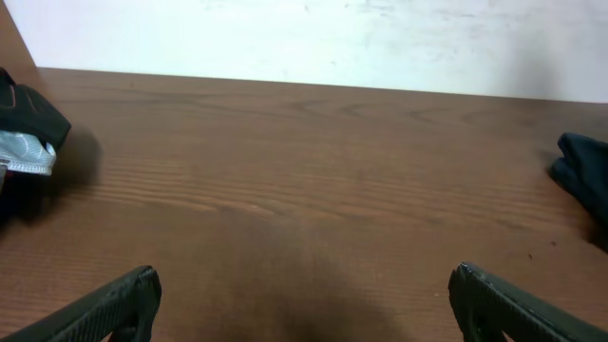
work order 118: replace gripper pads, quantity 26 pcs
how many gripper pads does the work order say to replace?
the work order says to replace 26 pcs.
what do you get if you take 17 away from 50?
50 minus 17 is 33.
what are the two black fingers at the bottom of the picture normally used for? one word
gripping
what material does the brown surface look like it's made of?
wood
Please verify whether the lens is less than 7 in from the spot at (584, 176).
no
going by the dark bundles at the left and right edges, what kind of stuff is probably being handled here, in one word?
fabric
